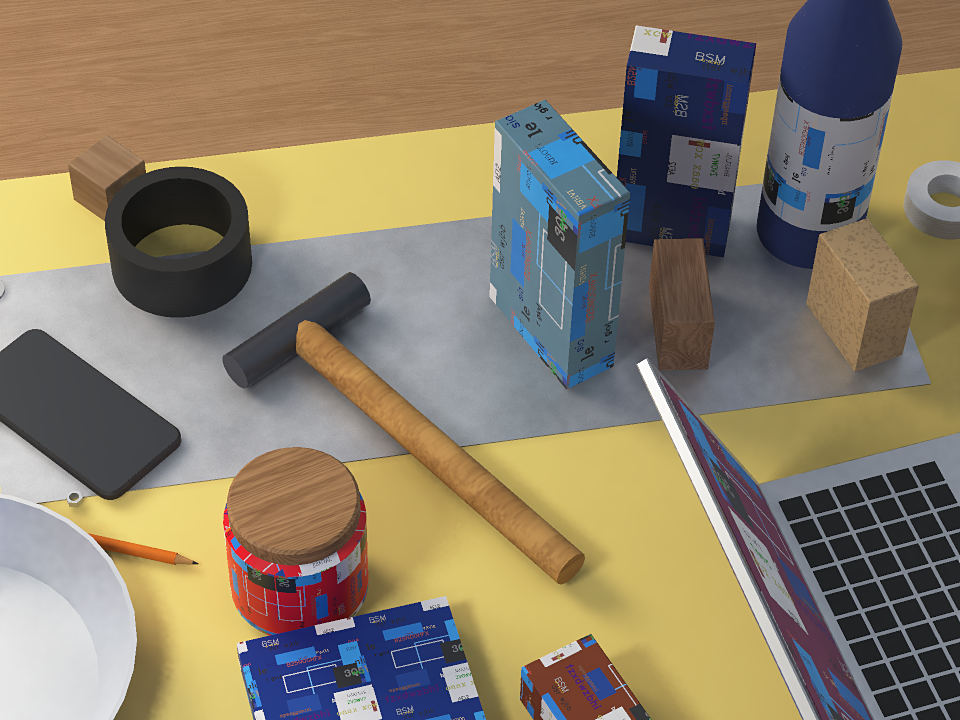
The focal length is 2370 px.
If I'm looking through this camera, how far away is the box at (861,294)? 1.57 m.
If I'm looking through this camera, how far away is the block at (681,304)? 1.59 m.
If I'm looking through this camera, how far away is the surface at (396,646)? 1.45 m.
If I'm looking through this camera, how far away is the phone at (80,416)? 1.58 m.
